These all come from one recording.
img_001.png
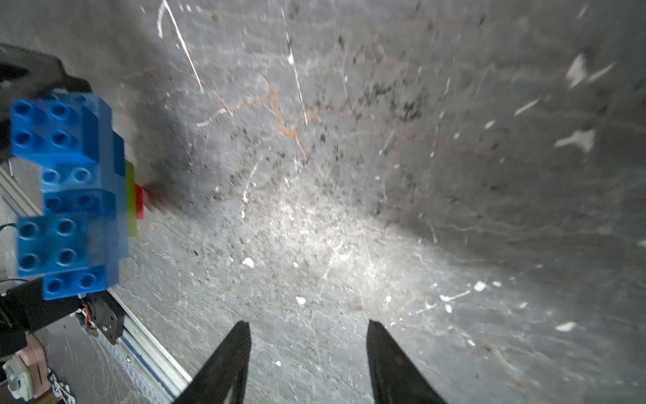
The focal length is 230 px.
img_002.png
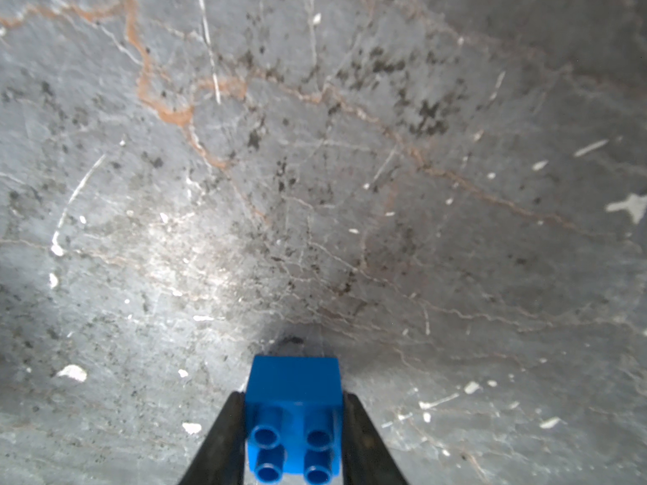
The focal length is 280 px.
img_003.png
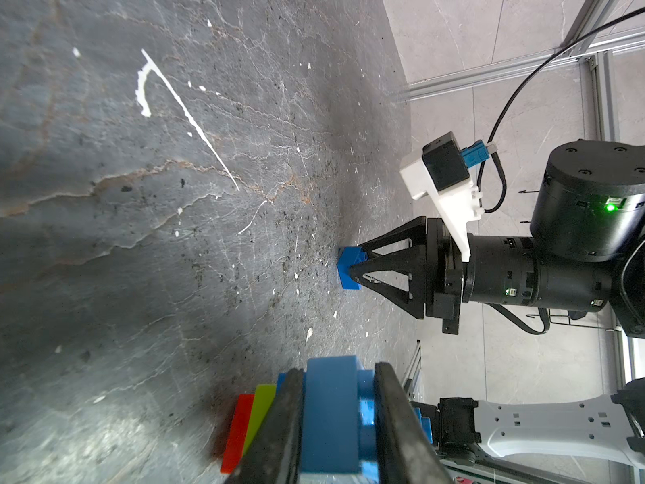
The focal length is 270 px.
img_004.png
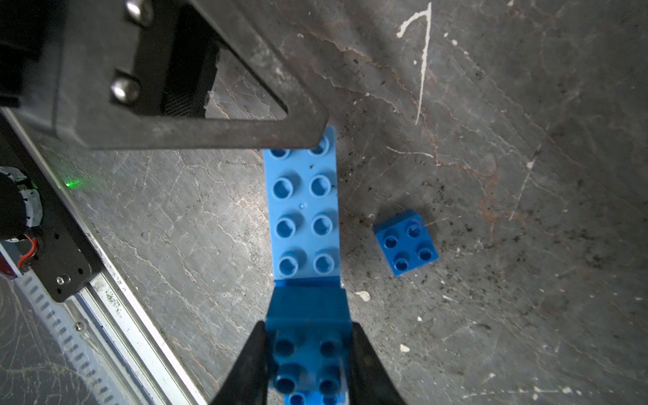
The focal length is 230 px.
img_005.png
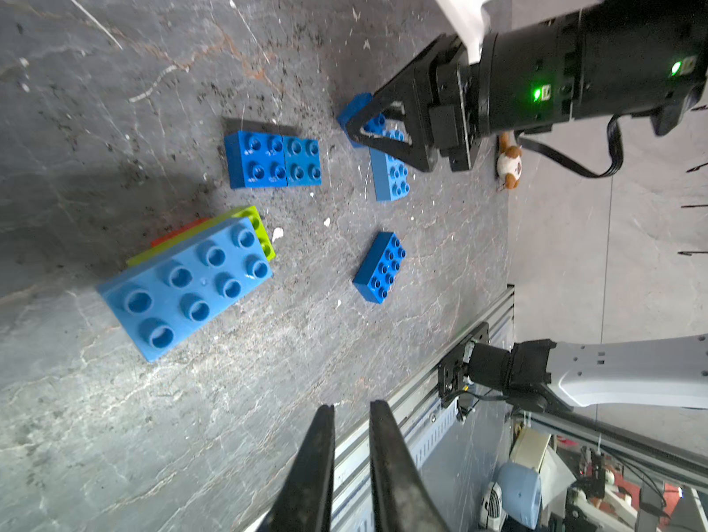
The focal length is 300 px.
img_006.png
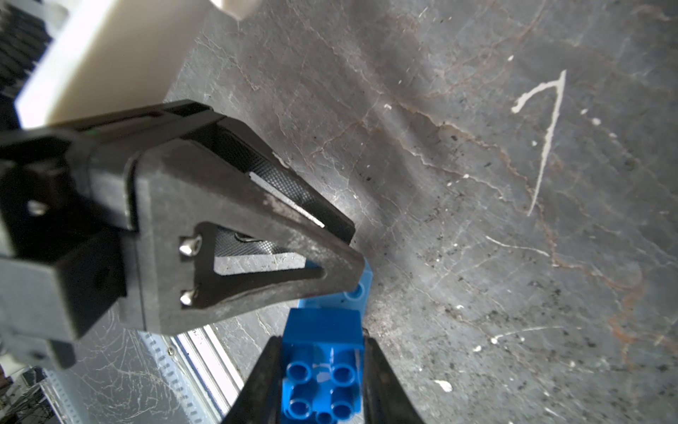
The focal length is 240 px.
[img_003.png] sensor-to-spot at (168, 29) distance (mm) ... 121
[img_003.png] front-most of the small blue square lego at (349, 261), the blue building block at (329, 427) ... blue building block
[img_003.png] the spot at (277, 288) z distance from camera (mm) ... 189
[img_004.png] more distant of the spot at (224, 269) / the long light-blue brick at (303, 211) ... spot at (224, 269)
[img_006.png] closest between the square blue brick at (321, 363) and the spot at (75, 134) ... spot at (75, 134)
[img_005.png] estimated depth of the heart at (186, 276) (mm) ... 124
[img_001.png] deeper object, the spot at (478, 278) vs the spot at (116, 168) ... spot at (116, 168)
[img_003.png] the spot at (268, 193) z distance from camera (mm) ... 182
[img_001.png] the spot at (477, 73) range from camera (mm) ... 101
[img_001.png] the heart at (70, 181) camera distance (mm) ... 136
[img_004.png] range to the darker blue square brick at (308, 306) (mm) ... 91
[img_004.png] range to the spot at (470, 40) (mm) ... 145
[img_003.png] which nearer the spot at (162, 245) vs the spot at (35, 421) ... spot at (35, 421)
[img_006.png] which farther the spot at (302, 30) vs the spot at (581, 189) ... spot at (302, 30)
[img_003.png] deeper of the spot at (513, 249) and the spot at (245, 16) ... spot at (513, 249)
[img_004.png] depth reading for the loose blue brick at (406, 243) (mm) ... 152
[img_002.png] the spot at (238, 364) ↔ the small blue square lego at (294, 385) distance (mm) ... 27
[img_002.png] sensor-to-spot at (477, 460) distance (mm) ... 126
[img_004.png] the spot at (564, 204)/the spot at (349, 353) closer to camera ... spot at (349, 353)
